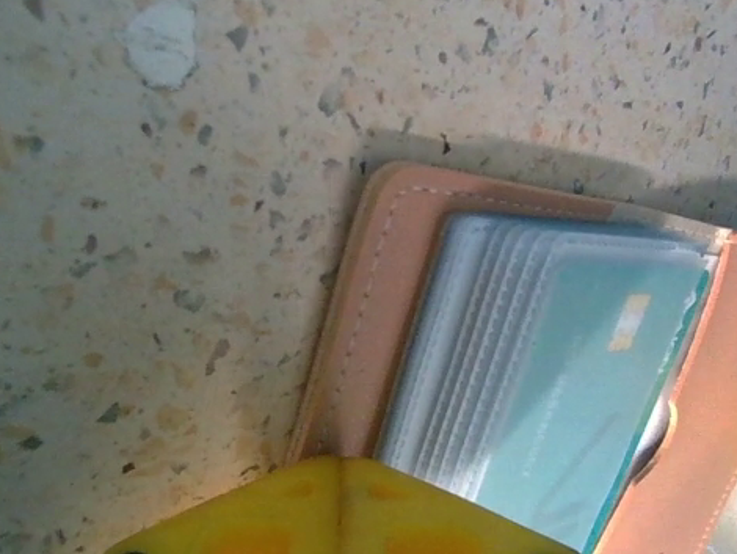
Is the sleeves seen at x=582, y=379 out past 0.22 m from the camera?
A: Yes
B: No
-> B
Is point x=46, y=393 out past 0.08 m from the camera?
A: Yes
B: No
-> B
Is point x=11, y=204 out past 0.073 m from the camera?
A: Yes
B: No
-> B
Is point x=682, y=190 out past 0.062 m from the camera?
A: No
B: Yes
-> B
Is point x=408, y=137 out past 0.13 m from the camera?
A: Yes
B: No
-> B
